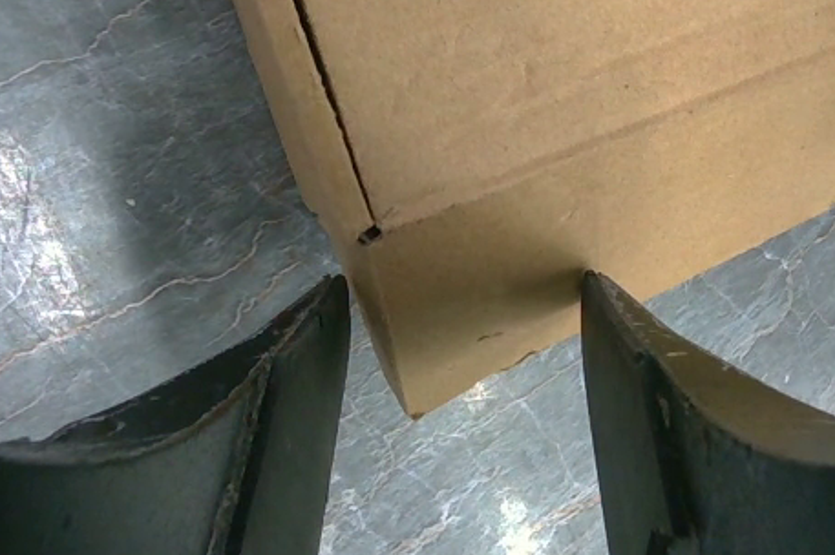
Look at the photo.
Do we move right or left to line up with the cardboard at (578,19)?
right

how far do I still have to push forward to be even with the cardboard at (578,19)
(in inches) Leave out the unit.
0.9

